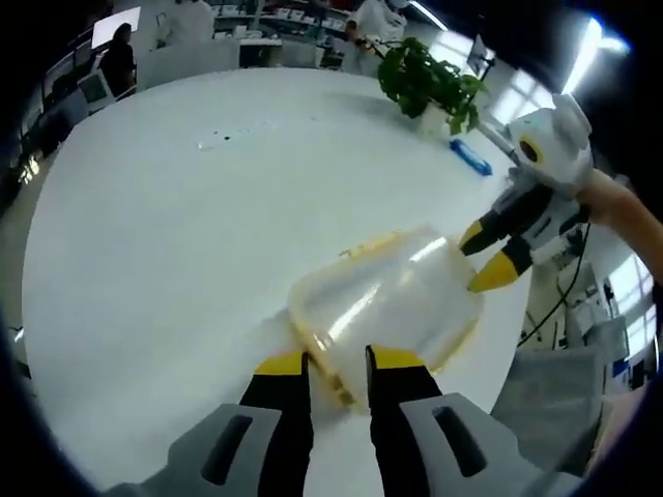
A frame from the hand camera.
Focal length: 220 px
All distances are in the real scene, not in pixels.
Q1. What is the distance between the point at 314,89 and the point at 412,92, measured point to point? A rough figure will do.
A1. 0.32 m.

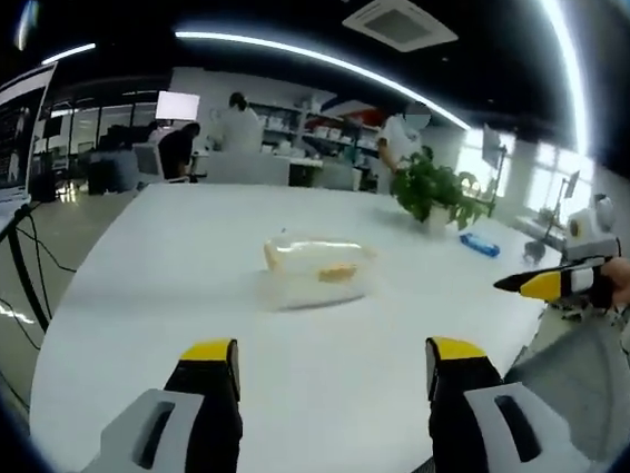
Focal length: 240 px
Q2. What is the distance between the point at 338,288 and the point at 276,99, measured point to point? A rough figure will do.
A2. 4.96 m.

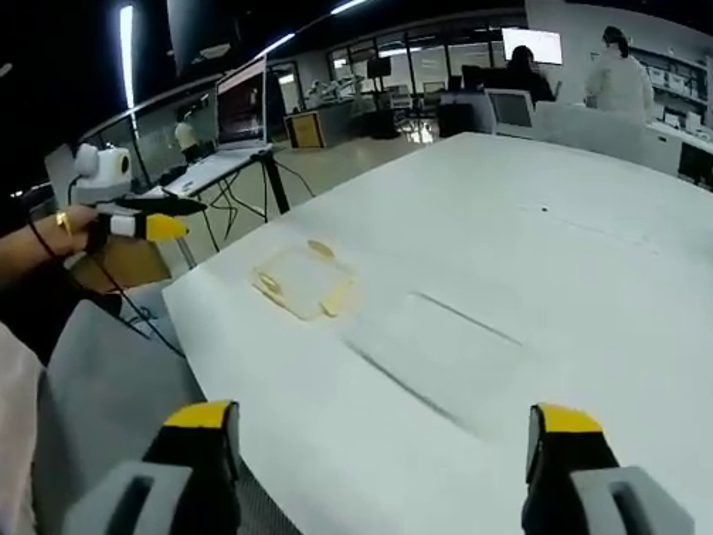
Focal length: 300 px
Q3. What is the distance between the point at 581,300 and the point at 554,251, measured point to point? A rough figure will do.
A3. 0.10 m.

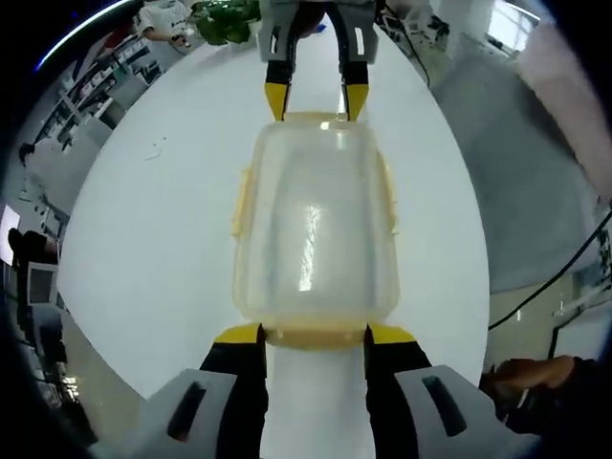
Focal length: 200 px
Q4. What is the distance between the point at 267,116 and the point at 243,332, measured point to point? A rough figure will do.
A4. 0.34 m.

